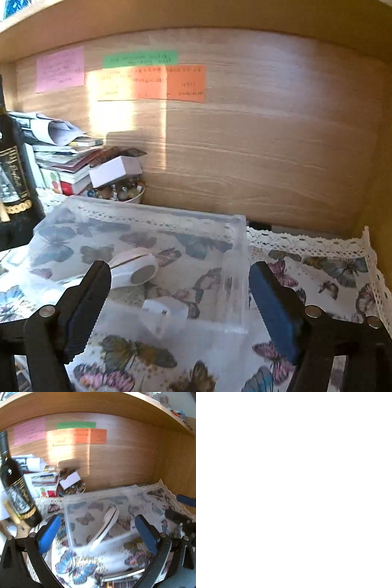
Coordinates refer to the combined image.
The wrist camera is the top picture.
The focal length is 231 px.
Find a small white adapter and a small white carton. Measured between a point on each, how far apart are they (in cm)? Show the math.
Small white adapter: at (163, 309), depth ≈ 20.3 cm
Small white carton: at (113, 171), depth ≈ 37.2 cm
Difference across the image ≈ 18.3 cm
Depth difference = 37.2 - 20.3 = 16.9 cm
Straight-line distance = √(difference across the image² + depth difference²) = √(18.3² + 16.9²) = 24.9 cm
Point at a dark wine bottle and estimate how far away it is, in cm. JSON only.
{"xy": [8, 154], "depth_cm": 28.5}
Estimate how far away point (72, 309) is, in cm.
7.2
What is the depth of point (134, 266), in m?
0.254
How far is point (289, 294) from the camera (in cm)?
8.2
